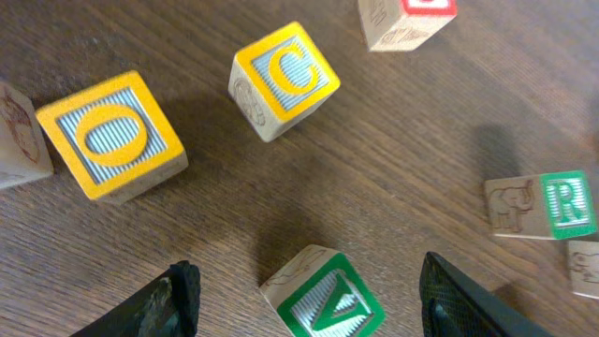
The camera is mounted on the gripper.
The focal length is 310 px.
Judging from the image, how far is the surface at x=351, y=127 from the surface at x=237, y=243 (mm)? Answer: ~76 millimetres
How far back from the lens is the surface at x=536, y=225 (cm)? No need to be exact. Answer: ~14 centimetres
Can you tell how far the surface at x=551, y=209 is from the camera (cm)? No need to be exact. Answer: ~14 centimetres
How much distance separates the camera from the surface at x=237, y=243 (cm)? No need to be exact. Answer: ~13 centimetres
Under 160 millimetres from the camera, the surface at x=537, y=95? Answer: no
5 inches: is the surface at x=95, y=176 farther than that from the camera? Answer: no
